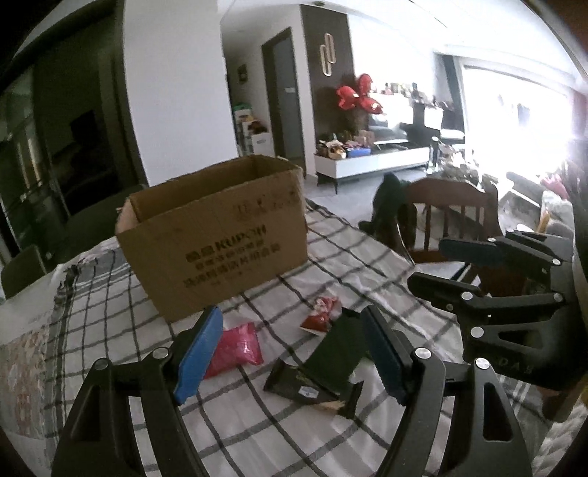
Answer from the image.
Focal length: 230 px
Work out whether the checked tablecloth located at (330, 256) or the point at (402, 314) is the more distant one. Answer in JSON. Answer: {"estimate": "checked tablecloth located at (330, 256)"}
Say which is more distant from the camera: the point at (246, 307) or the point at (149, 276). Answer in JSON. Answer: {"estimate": "point at (246, 307)"}
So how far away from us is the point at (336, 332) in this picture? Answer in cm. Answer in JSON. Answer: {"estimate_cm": 22.3}
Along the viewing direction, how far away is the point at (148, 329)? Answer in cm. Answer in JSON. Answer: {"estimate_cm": 26.2}
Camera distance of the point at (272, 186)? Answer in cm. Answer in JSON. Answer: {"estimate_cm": 25.0}
